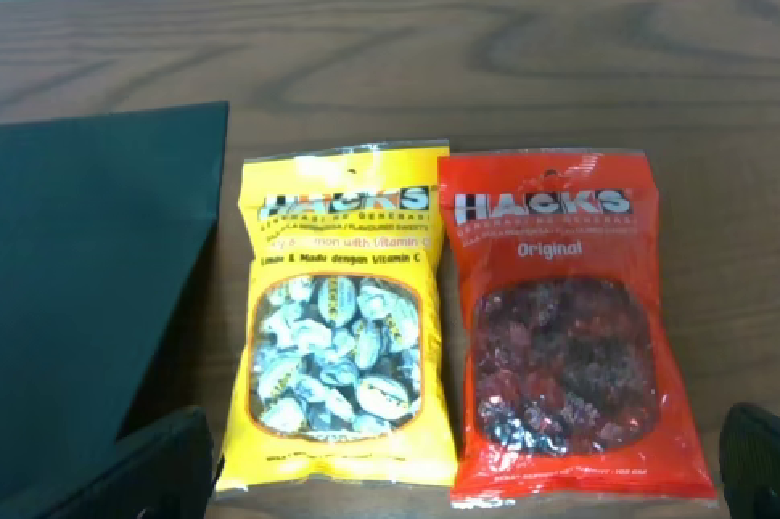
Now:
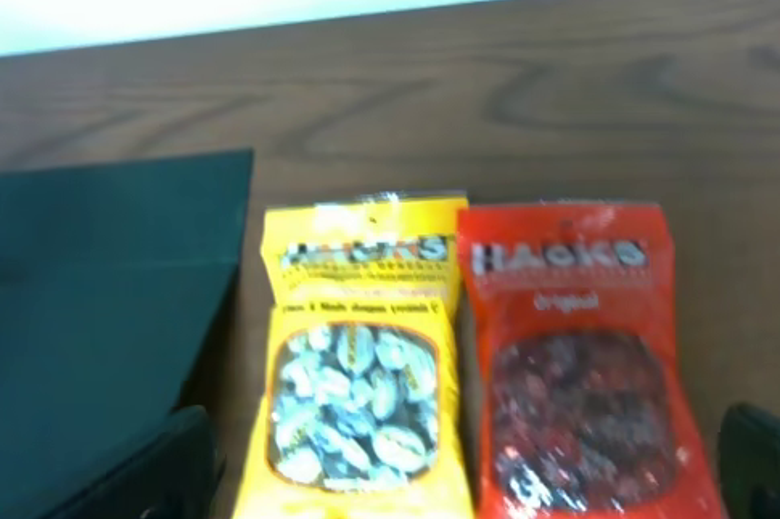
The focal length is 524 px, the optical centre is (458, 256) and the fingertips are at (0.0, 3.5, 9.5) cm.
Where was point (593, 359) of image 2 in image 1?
[576, 306]
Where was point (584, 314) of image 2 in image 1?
[567, 261]
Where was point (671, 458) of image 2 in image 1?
[652, 402]
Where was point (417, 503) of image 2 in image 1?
[401, 450]
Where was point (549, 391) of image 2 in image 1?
[532, 338]
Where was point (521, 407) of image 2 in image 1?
[504, 354]
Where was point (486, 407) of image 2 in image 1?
[469, 356]
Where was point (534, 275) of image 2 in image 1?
[517, 223]
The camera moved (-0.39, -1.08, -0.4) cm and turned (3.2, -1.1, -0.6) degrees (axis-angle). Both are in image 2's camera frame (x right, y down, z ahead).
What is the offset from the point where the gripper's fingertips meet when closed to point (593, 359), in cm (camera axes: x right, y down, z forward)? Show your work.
In image 1: (576, 306)
Lens distortion: small
With the camera's turn undone = (576, 306) rotated by (-3.2, 1.1, 0.6) degrees = (587, 337)
Disparity in y = 337 - 359 = -22 px
Pixels from centre = 337 - 256 = 81 px
Depth = (focal length · move down - pixels from centre · move ahead) / disparity = (524 · (-1.08) - 81 · (-0.4)) / (-22) = (-565.92 - (-32.4)) / (-22) = -533.52 / (-22) = 24.3 cm
Right of the camera = (x - centre x) · depth / focal length = (593 - 458) · 24.3 / 524 = 6.3 cm
Down from the camera = (y - centre y) · depth / focal length = (359 - 256) · 24.3 / 524 = 4.8 cm
From the fingertips = (right, down, depth) - fingertips = (6.3, 4.8, 24.3) - (0.0, 3.5, 9.5) = (6.3, 1.3, 14.8) cm
Between the fingers? no
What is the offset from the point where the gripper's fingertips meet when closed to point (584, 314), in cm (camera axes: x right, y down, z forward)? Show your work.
In image 1: (567, 261)
Lens distortion: small
With the camera's turn undone = (567, 261) rotated by (-3.2, 1.1, 0.6) degrees = (578, 292)
Disparity in y = 292 - 314 = -22 px
Pixels from centre = 292 - 256 = 36 px
Depth = (focal length · move down - pixels from centre · move ahead) / disparity = (524 · (-1.08) - 36 · (-0.4)) / (-22) = (-565.92 - (-14.4)) / (-22) = -551.52 / (-22) = 25.1 cm
Right of the camera = (x - centre x) · depth / focal length = (584 - 458) · 25.1 / 524 = 6.0 cm
Down from the camera = (y - centre y) · depth / focal length = (314 - 256) · 25.1 / 524 = 2.8 cm
From the fingertips = (right, down, depth) - fingertips = (6.0, 2.8, 25.1) - (0.0, 3.5, 9.5) = (6.0, -0.7, 15.6) cm
Between the fingers? no
